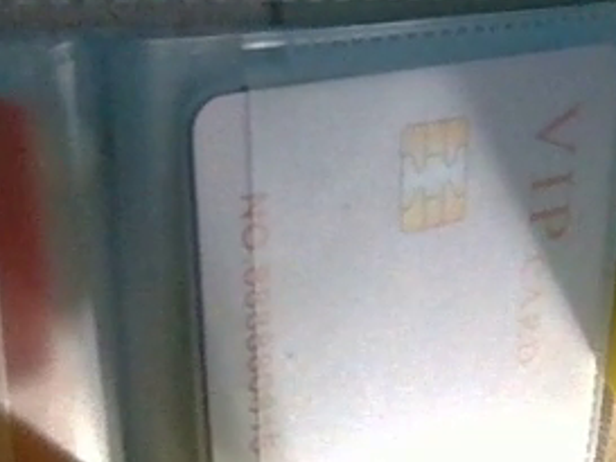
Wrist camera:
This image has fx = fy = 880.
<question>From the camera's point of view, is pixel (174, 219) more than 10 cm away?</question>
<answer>no</answer>
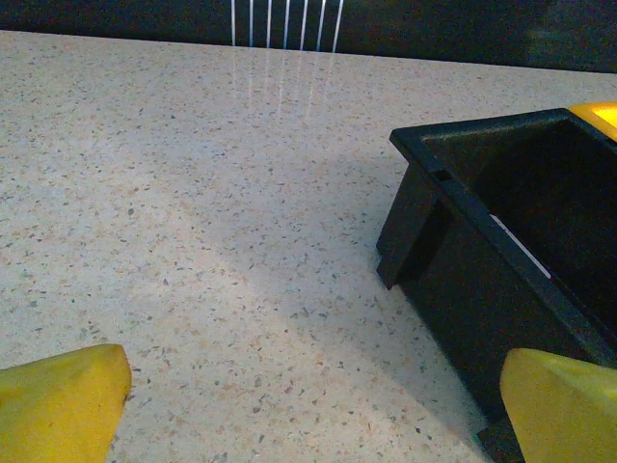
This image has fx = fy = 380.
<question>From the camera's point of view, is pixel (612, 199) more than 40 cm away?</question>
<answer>no</answer>
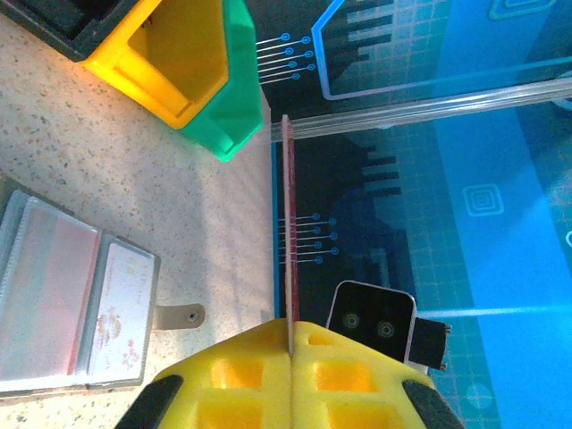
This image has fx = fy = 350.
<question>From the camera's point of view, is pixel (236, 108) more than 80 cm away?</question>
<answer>no</answer>
